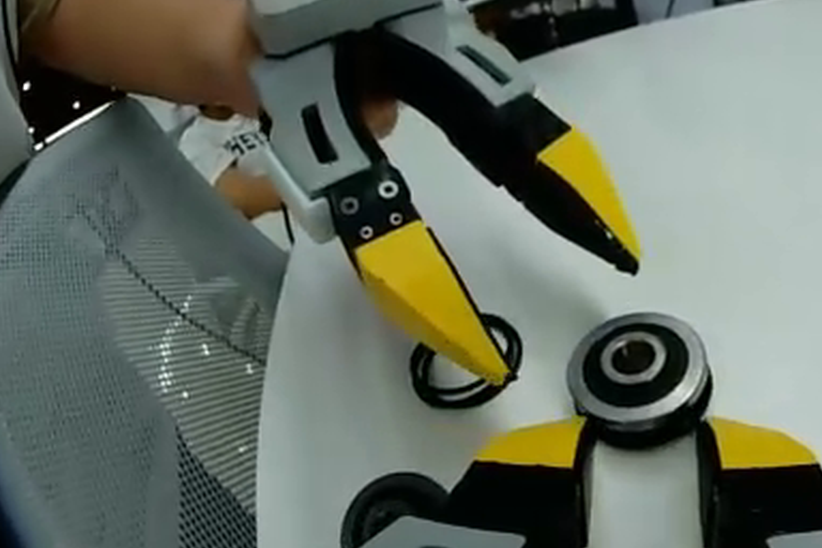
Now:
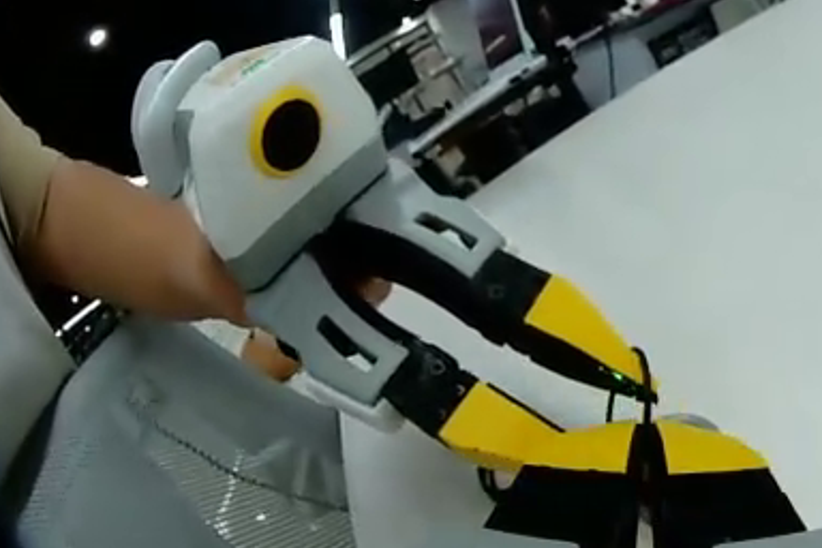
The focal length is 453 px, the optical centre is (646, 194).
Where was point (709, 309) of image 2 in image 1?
[727, 249]
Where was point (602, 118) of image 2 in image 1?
[654, 31]
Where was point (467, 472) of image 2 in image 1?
[401, 354]
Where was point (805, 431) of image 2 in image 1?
[808, 422]
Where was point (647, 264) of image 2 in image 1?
[668, 181]
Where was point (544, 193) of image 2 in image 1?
[573, 85]
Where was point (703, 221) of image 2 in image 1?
[739, 156]
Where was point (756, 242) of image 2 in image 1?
[794, 195]
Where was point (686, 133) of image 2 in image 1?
[738, 69]
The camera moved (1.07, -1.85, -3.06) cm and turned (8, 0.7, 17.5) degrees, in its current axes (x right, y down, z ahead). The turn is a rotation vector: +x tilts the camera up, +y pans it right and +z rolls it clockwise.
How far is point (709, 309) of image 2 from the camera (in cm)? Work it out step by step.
Same point in image 1: (727, 249)
Lens distortion: small
Corrected for the turn = (727, 249) rotated by (-8, -0.7, -17.5) degrees = (746, 286)
Shift in x = 746 - 709 = 37 px
Pixels from centre = 746 - 646 = 100 px
Depth = (focal length × move right - pixels from centre × move ahead) / shift = (453 × 1.07 - 100 × (-3.06)) / 37 = (484.71 - (-306)) / 37 = 790.71 / 37 = 21.4 cm
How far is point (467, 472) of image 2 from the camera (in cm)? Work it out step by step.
Same point in image 1: (401, 354)
Lens distortion: too large to triangulate
Estimated depth ≈ 17.8 cm
